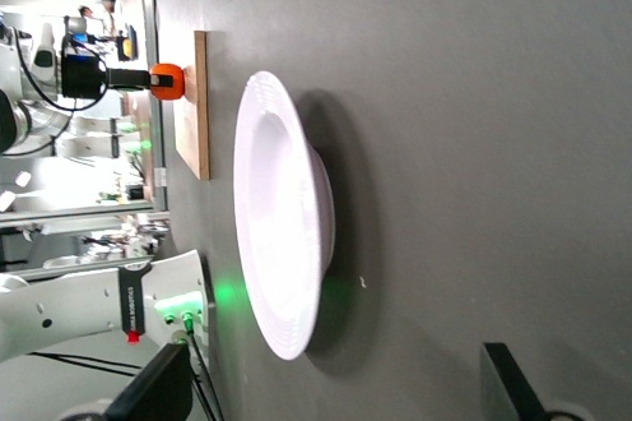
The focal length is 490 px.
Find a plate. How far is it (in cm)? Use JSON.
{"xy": [282, 190], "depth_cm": 41.9}
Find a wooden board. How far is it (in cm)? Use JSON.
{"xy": [191, 116], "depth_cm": 83.0}
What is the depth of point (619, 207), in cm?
15.2
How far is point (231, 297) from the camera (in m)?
0.699
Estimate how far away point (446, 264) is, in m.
0.234
